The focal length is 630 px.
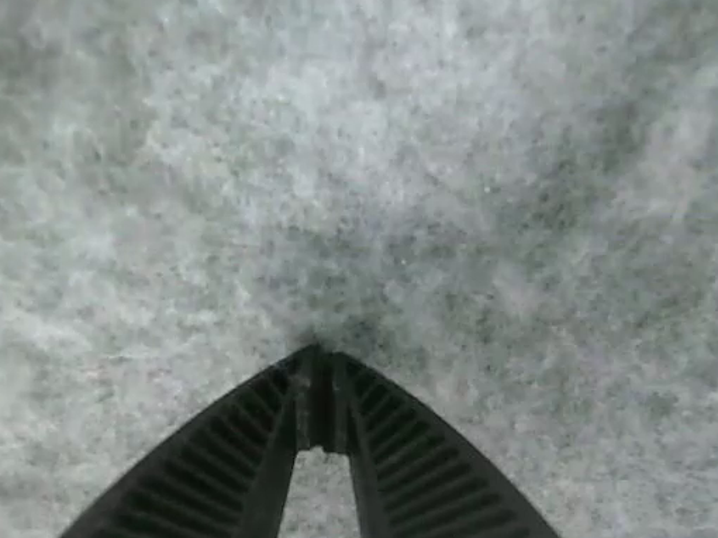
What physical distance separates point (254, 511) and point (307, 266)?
43 mm

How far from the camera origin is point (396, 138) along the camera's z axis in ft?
0.354

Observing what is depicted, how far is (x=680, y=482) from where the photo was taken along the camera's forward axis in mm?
127

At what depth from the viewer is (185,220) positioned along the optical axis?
0.364 feet

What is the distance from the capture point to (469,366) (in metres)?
0.119

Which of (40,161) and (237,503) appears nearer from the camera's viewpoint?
(237,503)

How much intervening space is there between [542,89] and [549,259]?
0.030m

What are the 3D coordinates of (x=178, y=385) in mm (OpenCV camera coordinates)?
(-34, 22, 119)

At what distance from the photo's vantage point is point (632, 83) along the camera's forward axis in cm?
10.6

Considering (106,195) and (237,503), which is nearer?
(237,503)

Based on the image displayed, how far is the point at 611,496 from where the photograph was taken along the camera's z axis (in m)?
0.128

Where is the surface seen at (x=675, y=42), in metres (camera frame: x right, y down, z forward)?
(0.052, -0.037, 0.104)

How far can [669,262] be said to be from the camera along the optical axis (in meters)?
0.114

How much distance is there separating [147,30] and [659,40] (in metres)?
0.083

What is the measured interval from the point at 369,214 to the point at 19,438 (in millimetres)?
80

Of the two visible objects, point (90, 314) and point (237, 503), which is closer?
point (237, 503)

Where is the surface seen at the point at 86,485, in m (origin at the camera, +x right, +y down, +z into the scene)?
(-0.053, 0.042, 0.126)

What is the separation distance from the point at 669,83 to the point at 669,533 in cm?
9.0

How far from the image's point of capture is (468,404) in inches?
4.77

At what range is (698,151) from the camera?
0.108 meters

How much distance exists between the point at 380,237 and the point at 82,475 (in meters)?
0.075
